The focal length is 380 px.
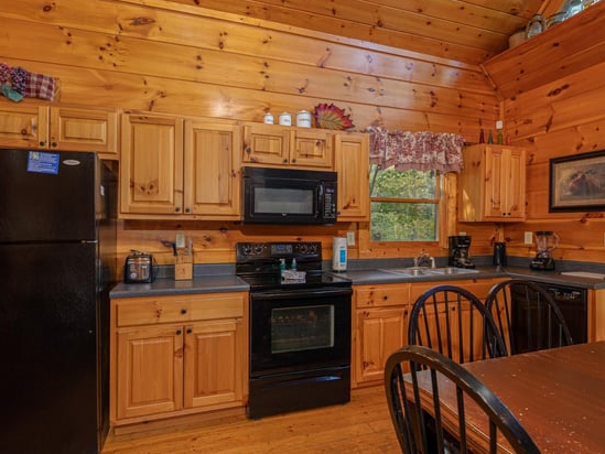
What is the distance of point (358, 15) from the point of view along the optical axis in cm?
333

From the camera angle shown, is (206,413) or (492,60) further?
(492,60)

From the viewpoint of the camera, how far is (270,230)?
316 centimetres

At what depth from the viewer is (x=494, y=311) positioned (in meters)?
3.21

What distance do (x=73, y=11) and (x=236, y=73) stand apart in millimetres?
1203

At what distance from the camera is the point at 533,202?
378 centimetres

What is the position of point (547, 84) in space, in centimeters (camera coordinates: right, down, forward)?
(231, -134, 369)

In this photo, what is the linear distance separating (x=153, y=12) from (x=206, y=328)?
239 centimetres

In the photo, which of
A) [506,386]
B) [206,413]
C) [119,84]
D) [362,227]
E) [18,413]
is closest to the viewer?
[506,386]

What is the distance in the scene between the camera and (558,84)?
141 inches

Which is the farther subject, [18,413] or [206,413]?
[206,413]

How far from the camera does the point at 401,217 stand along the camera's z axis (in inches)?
146

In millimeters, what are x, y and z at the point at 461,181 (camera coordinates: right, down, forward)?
(1594, -453, 3875)

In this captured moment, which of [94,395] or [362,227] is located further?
[362,227]

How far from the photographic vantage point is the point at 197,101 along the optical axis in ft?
9.98

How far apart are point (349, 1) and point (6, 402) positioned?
3591 mm

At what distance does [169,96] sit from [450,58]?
2720 mm

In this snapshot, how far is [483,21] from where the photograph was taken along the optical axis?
3582 millimetres

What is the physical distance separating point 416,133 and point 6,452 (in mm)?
3694

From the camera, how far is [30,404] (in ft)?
6.32

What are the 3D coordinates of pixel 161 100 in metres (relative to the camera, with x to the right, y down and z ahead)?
(-1.09, -0.96, 2.96)

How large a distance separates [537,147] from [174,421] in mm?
3950

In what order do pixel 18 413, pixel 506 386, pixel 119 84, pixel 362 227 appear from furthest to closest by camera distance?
1. pixel 362 227
2. pixel 119 84
3. pixel 18 413
4. pixel 506 386
